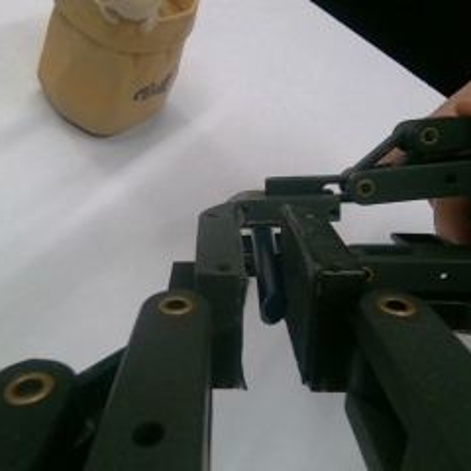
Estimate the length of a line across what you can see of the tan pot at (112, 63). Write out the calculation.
Physical size ~ 7.9 cm
Edge pixels: (38, 68), (177, 68)
Apparent size = 177 - 38 = 139 px
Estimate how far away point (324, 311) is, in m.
0.078
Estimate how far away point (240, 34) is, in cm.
38.9
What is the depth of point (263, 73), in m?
0.367
